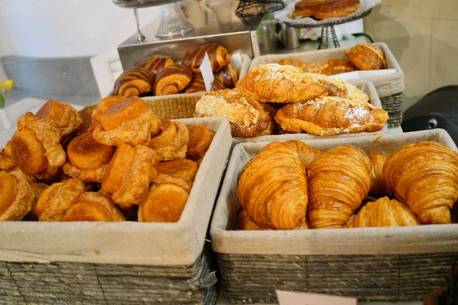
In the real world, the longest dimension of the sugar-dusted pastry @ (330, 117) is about 0.161 m.
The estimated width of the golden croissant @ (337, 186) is 0.073 m.
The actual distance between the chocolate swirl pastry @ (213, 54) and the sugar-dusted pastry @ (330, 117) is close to 0.374 m.
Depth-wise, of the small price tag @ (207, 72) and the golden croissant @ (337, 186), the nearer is the golden croissant.
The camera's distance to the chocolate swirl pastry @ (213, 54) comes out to 1.177 m.
